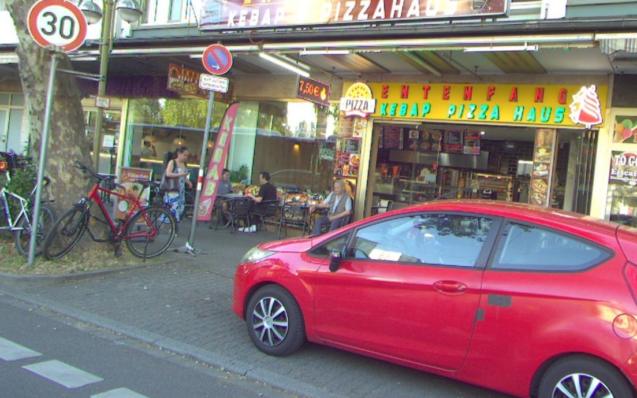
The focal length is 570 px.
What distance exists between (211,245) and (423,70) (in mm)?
4829

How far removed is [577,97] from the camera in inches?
346

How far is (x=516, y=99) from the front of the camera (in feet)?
30.7

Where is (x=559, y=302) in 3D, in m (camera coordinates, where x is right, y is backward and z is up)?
(1.59, -3.62, -0.66)

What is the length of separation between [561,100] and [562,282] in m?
6.12

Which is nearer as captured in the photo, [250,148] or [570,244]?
[570,244]

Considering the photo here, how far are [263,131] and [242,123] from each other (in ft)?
1.72

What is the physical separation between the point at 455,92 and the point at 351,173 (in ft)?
8.51

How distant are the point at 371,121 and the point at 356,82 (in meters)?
0.86

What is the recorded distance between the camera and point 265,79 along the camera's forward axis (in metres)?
12.7

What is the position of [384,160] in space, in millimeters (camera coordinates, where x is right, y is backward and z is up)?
(2089, -17666, 1158)

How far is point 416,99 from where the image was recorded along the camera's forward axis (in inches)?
414

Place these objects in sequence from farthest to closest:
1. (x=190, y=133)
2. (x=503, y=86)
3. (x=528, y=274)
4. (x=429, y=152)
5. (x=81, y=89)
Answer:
(x=190, y=133)
(x=429, y=152)
(x=503, y=86)
(x=81, y=89)
(x=528, y=274)

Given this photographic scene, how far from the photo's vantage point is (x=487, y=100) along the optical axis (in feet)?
31.9

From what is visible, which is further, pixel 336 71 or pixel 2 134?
pixel 2 134

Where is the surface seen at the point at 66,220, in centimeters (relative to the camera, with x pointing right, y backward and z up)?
(-303, -726, -25)

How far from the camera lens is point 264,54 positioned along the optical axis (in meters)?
10.1

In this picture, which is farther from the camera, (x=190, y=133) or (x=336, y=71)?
(x=190, y=133)

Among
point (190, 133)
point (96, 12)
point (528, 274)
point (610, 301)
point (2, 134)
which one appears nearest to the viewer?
point (610, 301)

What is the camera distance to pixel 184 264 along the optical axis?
25.9ft

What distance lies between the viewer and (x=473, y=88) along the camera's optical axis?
986 centimetres

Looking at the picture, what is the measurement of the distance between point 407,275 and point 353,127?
24.3 feet

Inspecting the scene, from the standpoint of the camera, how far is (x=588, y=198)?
883 centimetres
